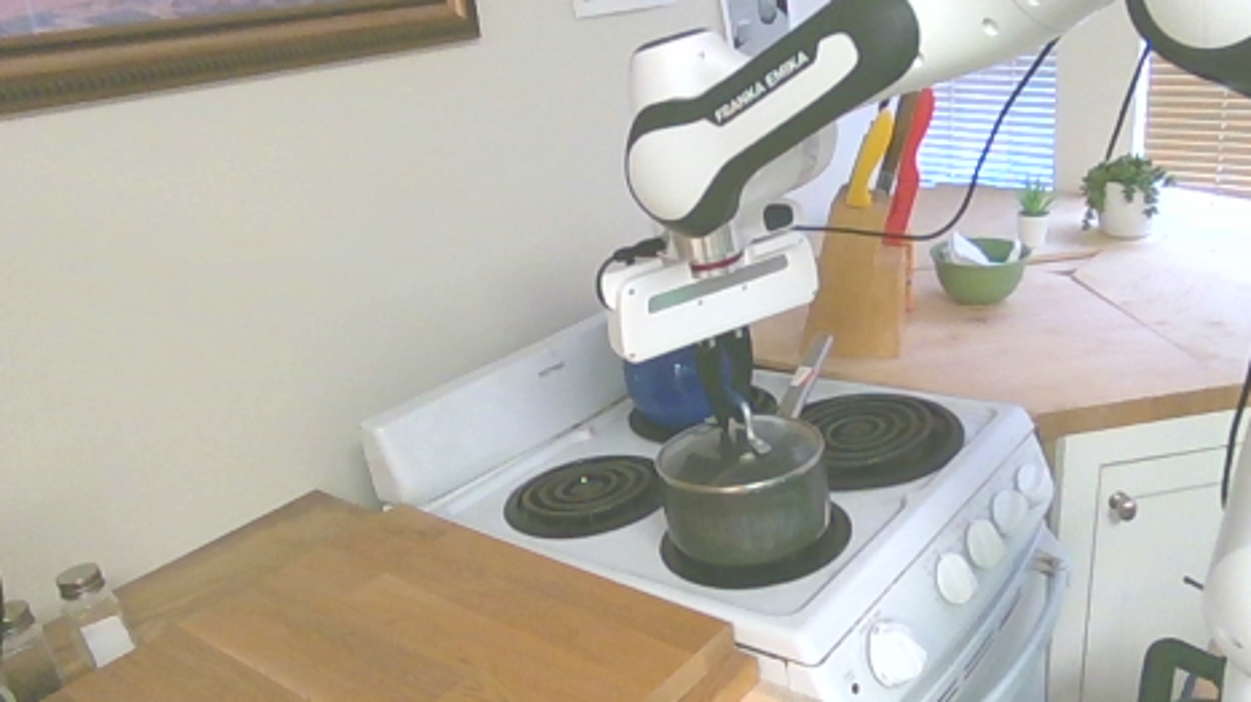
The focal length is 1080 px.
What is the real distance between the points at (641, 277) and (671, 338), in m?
0.063
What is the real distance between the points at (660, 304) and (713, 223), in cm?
16.7
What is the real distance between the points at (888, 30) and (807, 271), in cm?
35.6
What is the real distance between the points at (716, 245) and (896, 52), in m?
0.291
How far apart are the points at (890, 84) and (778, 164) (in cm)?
14.4
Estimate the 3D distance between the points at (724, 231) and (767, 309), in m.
0.102
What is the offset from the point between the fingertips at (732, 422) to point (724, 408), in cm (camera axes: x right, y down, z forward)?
-0.7, -1.3, -2.3
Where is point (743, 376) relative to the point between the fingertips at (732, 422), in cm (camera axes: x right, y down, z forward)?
1.0, -4.2, -2.4
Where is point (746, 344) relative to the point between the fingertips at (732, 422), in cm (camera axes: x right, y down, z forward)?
1.3, -7.1, -3.3
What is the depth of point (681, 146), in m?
0.742
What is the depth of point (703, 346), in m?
0.963
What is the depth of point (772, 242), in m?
0.945
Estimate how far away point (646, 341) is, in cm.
92.5
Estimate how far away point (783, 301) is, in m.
0.981
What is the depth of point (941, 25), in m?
0.643
